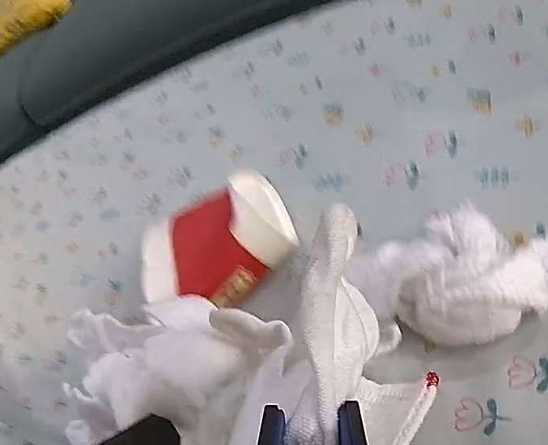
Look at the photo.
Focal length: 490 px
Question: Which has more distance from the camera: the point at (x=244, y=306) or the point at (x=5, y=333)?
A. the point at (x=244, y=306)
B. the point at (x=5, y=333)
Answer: B

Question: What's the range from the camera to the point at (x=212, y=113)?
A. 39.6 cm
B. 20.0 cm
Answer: A

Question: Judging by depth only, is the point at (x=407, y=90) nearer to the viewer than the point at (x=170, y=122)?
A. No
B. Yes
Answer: B

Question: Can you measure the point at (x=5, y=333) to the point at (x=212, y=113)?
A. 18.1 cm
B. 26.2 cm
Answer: B

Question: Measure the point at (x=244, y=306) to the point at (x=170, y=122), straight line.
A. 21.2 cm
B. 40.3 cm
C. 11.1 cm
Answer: A

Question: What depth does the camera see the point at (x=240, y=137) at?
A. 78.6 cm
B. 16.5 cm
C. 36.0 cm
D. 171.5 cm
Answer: C

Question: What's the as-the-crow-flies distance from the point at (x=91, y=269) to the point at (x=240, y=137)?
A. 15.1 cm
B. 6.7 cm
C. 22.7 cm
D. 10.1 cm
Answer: A

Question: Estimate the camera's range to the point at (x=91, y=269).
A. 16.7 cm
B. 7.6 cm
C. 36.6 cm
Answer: C

